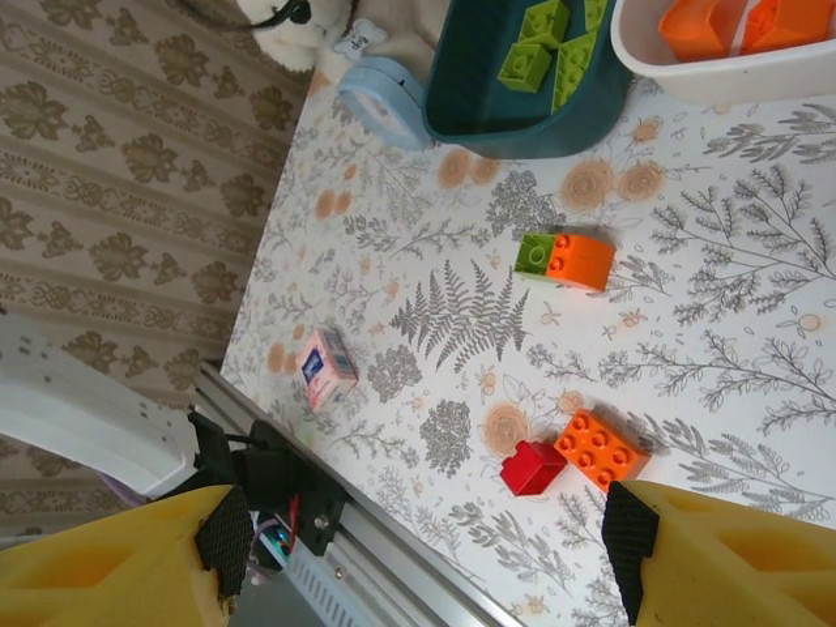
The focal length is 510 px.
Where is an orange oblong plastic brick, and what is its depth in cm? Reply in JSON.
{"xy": [588, 443], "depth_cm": 31.8}
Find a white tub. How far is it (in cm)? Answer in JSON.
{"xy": [793, 72], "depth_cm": 26.0}
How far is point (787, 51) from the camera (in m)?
0.243
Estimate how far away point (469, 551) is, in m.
0.385
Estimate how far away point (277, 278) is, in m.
0.685
